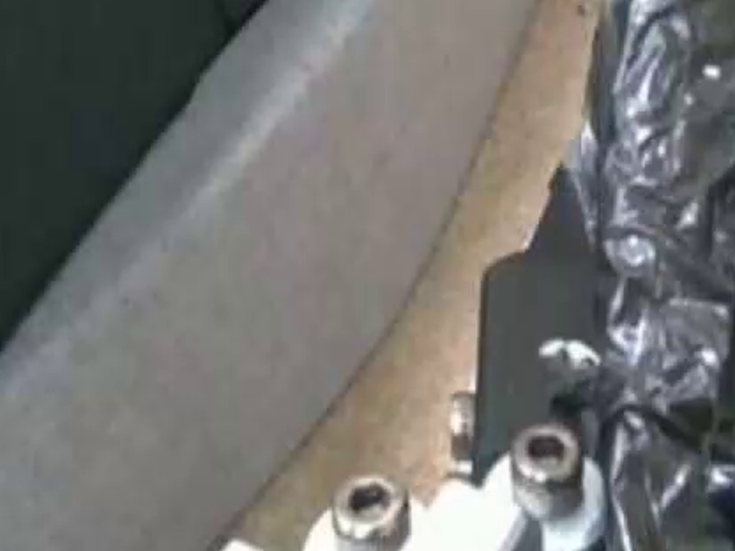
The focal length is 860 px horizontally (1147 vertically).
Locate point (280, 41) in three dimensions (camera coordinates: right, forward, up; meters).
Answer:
(-0.041, 0.433, 0.087)

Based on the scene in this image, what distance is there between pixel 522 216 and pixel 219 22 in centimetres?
24.2

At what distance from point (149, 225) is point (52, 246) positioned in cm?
4.0

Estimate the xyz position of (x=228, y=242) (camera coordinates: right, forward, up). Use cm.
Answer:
(-6.4, 42.3, 1.2)

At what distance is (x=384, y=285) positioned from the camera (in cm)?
54.0

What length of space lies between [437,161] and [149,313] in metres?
0.218

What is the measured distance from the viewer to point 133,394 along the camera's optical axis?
16.62 inches

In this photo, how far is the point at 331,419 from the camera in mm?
542

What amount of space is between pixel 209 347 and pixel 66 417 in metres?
0.071

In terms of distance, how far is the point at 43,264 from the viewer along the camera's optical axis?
0.381 meters

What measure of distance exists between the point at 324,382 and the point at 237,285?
0.352 feet

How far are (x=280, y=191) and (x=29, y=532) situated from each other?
16.2 centimetres

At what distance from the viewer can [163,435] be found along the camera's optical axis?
0.448m

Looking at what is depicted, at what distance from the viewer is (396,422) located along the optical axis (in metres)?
0.529

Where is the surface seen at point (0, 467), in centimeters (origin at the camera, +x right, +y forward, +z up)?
(-15.2, 38.8, -6.0)

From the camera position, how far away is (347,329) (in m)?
0.524

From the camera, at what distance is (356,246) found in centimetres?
50.3

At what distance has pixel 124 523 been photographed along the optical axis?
45.6 centimetres
